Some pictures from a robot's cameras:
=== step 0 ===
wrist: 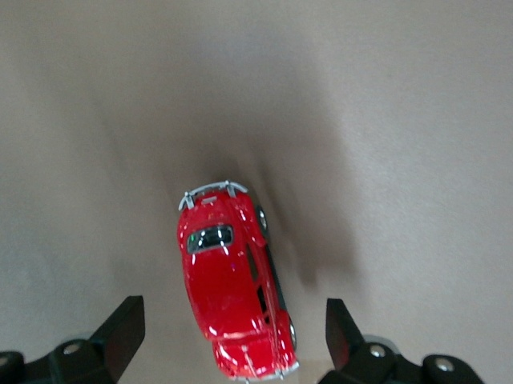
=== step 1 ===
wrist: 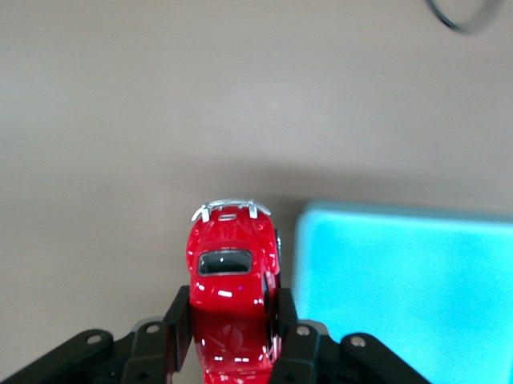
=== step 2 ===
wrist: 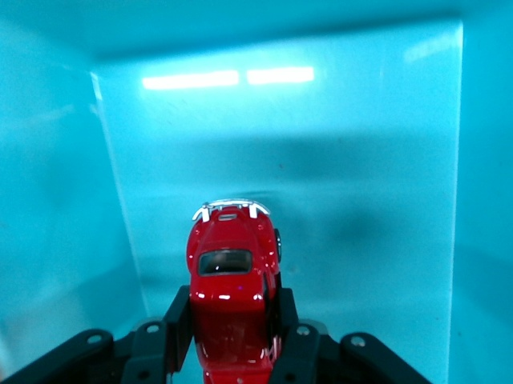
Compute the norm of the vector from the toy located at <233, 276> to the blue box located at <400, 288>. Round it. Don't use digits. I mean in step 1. twenty-five centimetres
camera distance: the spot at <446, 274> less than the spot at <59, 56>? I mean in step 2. no
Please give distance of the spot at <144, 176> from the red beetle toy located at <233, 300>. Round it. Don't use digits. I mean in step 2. eleven centimetres
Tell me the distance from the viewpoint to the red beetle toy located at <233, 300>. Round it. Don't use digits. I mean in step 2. thirteen centimetres
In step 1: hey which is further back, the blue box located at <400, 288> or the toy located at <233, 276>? the blue box
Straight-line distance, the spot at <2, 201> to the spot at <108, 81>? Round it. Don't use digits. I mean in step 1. eighteen centimetres
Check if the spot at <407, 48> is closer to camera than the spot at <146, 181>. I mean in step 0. yes
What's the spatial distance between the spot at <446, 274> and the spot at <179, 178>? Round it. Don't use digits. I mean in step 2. nineteen centimetres
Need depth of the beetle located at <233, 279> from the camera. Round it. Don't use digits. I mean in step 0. fifteen centimetres
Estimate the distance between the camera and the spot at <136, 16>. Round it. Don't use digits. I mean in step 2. thirteen centimetres
